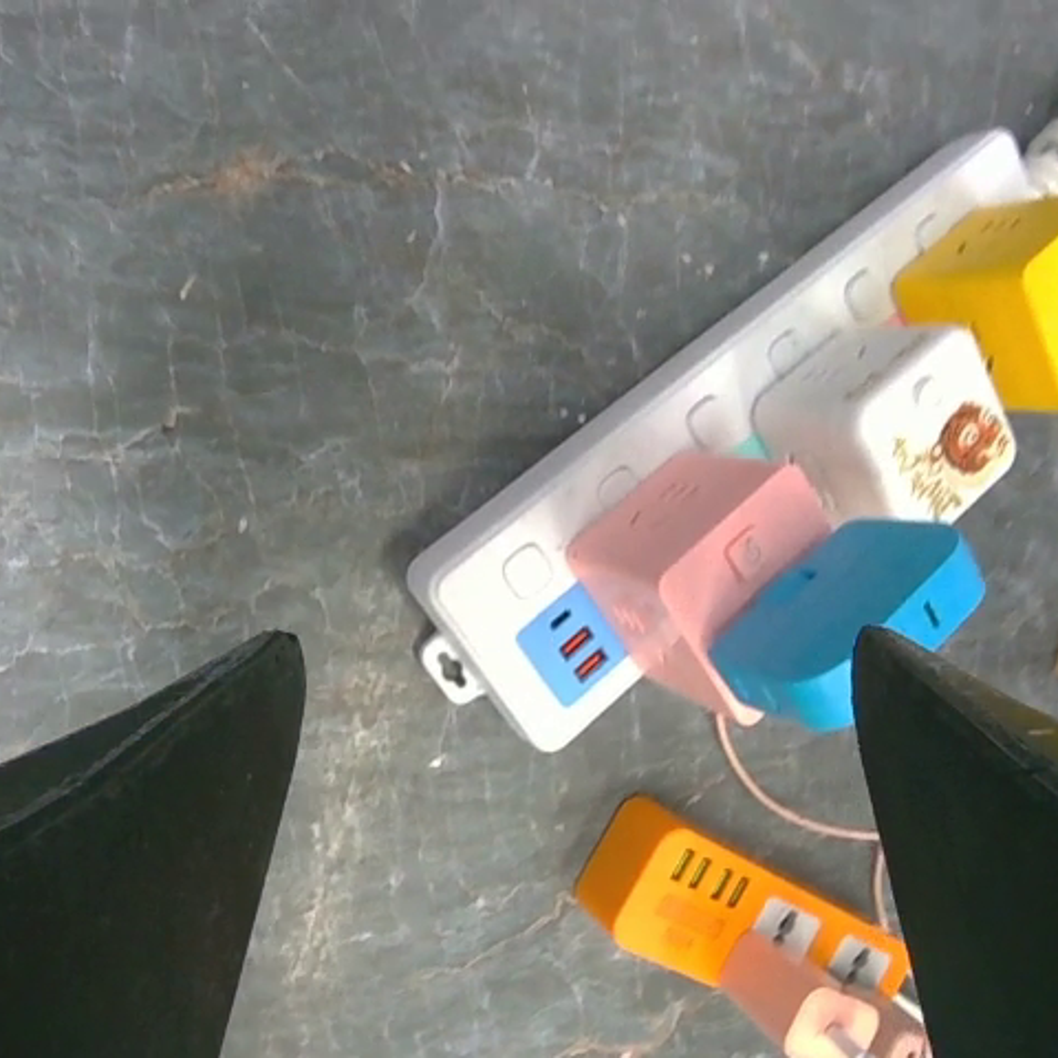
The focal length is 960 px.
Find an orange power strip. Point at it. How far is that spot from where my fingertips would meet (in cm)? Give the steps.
Where the fingertips would meet: at (573, 651), depth: about 14.9 cm
Orange power strip: at (677, 893), depth: about 35.1 cm
Forward = object depth - fingertip depth = 35.1 - 14.9 = 20.2 cm
Right of the fingertips: about 3.6 cm
Down from the fingertips: about 11.5 cm
Straight-line distance = sqrt(forward^2 + right^2 + down^2) = sqrt(20.2^2 + 3.6^2 + 11.5^2) = 23.5 cm
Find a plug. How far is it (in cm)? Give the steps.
Location: (891, 574)
Edges: (750, 706), (952, 529)
Size in pixels = sqrt((952 - 750)^2 + (706 - 529)^2) = 269 px
True size: about 6.9 cm
Depth = focal length * true size / size in pixels = 960 * 6.9 / 269 = 24.6 cm
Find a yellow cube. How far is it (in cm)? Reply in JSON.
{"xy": [1034, 274], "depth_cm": 31.3}
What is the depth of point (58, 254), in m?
0.263
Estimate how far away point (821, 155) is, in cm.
37.8
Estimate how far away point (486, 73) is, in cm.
31.2
